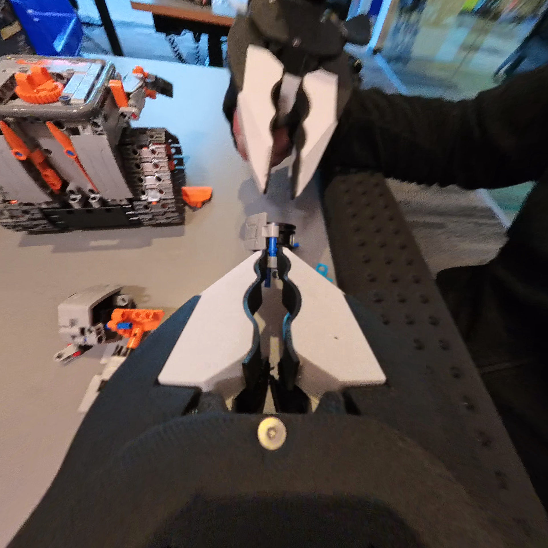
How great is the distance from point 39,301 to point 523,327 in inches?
17.79

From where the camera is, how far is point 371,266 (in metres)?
0.233

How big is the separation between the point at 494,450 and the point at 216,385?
8.30 inches

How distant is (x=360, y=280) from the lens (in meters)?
0.223

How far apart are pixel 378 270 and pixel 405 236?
0.218 feet

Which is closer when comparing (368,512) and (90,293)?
(368,512)

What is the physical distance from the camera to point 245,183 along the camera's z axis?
31.3 cm

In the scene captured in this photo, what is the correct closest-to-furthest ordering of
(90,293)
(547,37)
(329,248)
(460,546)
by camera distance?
(460,546) < (90,293) < (329,248) < (547,37)

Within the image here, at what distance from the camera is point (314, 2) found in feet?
0.576

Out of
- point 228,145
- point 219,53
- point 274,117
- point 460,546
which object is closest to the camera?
point 460,546

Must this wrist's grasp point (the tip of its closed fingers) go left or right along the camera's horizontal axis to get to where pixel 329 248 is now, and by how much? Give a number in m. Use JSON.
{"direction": "right", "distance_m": 0.064}

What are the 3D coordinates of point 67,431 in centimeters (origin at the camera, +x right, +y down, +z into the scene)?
(-14.0, 10.7, 15.6)

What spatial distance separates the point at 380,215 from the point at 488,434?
0.218 metres

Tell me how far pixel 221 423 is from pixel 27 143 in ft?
0.814

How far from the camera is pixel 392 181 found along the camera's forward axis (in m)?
1.686

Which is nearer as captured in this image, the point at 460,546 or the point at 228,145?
the point at 460,546

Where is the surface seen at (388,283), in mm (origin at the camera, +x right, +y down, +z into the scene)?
(111, 9, 223)

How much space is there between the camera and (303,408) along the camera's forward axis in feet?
0.573

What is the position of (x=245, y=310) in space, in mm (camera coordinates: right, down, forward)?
(-11, 14, 86)

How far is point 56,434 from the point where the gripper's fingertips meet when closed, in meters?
0.191

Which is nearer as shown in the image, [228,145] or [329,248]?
[329,248]

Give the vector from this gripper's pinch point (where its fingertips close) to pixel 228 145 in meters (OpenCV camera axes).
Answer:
(-0.070, -0.184, 0.206)

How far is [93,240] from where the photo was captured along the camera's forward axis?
238 millimetres

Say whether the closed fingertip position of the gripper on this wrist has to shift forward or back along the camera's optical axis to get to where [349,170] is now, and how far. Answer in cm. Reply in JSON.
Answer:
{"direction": "forward", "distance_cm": 16.7}

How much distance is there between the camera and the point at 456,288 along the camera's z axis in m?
0.326

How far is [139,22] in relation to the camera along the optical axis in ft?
9.302

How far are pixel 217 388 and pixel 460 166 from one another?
39.2 cm
